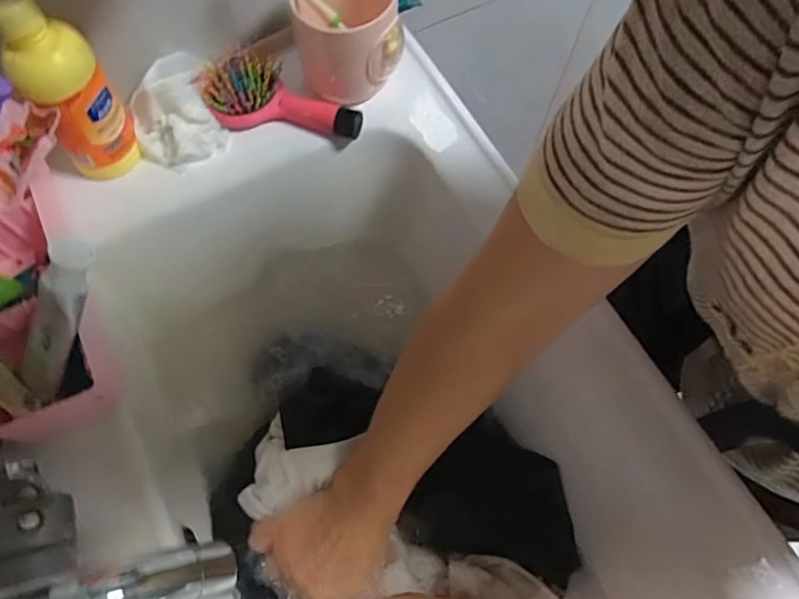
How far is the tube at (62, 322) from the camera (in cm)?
37.1
